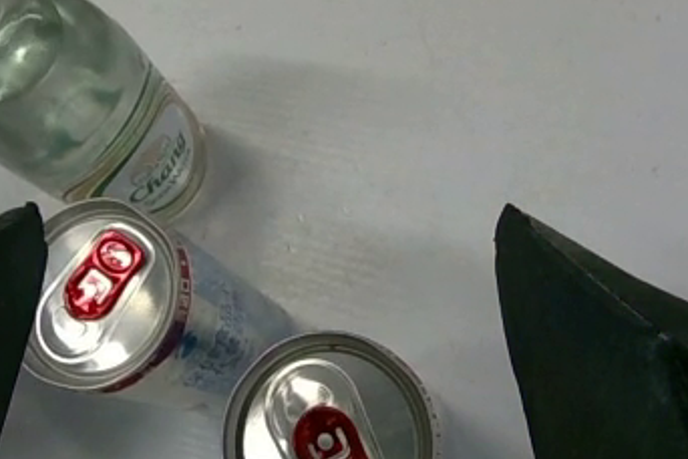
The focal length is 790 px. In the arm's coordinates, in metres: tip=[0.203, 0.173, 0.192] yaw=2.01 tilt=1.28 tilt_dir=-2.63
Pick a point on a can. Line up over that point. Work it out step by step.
Can: at (105, 292)
Where the gripper would land: (398, 352)
Error right in the image ≈ -0.060 m
Error up in the image ≈ 0.002 m
Image right, in the arm's axes = (cos(yaw), sin(yaw)) = (cos(2.01), sin(2.01)) = (-0.425, 0.905)
Image up, in the arm's axes = (-sin(yaw), cos(yaw)) = (-0.905, -0.425)
Move = error right · image right + error up · image up = -0.060 · (-0.425, 0.905) + 0.002 · (-0.905, -0.425) = (0.024, -0.055) m
New position = tip + move = (0.203, 0.173) + (0.024, -0.055) = (0.227, 0.118) m
Length of the move = √(0.024² + (-0.055)²) = 0.060 m
Lined up before the move (within 0.02 m)? 0.060 ≥ 0.02, so no
